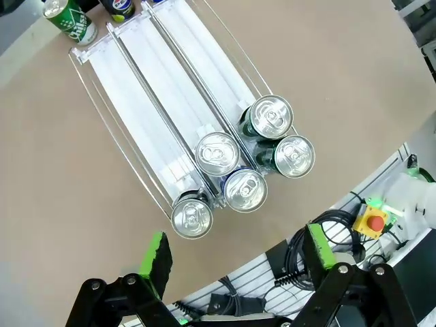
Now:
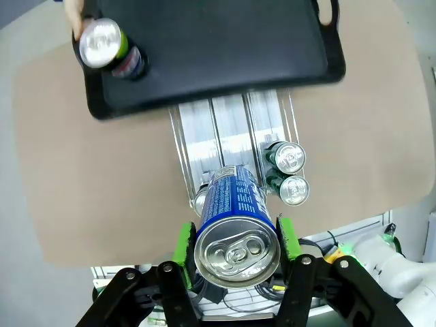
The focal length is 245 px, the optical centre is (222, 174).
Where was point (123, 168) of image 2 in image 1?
[90, 213]
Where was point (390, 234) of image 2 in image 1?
[414, 166]
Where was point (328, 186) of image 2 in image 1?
[330, 139]
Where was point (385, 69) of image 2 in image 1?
out of view
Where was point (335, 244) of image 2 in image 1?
[362, 201]
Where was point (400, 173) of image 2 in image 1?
[401, 94]
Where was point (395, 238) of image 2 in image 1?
[420, 168]
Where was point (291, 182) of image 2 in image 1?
[287, 147]
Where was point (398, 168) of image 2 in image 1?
[397, 90]
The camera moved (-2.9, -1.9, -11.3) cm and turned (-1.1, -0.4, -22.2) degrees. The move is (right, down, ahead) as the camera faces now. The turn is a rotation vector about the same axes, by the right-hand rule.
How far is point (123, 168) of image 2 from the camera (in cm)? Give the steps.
Same point in image 1: (90, 213)
Lens distortion: too large to triangulate
Depth by eye: about 53.4 cm
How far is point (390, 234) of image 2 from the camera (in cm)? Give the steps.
Same point in image 1: (414, 166)
Lens distortion: too large to triangulate
Depth by eye: about 69.7 cm
